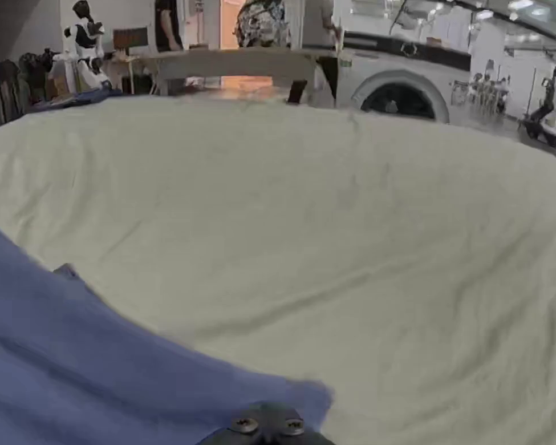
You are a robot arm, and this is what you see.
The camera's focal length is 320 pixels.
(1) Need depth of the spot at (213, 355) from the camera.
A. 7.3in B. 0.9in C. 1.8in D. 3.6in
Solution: A
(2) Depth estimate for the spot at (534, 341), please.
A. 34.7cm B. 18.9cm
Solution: B
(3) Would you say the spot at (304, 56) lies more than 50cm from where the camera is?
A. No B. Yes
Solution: B
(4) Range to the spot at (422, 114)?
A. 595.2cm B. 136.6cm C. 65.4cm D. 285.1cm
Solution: B
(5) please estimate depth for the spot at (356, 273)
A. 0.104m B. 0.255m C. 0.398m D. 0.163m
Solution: B
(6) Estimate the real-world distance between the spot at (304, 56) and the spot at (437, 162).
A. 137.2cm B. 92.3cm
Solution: B
